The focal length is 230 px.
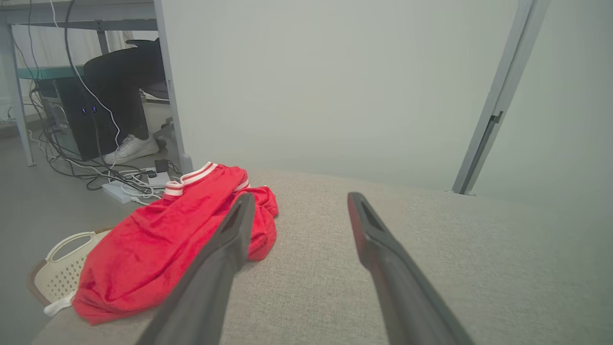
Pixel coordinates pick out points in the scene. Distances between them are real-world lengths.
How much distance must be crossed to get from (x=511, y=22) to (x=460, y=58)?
0.439 ft

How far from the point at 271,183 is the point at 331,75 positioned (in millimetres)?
412

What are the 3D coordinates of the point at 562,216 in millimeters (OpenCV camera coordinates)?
(486, 62, 423)

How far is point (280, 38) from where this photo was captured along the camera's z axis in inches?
26.50

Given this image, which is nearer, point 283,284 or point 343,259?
point 283,284

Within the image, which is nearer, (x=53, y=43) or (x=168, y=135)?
(x=168, y=135)

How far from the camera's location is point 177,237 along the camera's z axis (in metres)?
0.272

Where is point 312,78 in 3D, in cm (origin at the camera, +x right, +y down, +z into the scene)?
(1.7, -31.7, 70.8)

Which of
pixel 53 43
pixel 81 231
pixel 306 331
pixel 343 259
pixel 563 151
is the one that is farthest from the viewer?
pixel 53 43

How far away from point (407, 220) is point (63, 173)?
67.78 inches

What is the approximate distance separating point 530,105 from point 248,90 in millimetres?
831

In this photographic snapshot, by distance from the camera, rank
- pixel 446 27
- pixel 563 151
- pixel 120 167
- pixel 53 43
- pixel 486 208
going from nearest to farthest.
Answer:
pixel 486 208
pixel 446 27
pixel 563 151
pixel 120 167
pixel 53 43

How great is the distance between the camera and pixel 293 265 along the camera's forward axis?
28.1cm

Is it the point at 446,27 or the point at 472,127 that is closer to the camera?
the point at 446,27

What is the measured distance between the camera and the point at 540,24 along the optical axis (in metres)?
0.550

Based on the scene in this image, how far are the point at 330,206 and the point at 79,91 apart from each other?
1.614 metres

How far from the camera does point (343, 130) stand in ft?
2.497

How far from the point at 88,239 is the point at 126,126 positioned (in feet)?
3.453

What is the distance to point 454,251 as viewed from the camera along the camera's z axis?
30.9cm

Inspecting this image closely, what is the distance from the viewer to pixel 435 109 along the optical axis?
0.682 meters

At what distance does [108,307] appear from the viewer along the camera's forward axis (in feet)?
0.696

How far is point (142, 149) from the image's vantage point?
1.477 metres

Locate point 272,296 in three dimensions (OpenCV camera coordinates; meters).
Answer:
(-0.036, 0.119, 0.246)
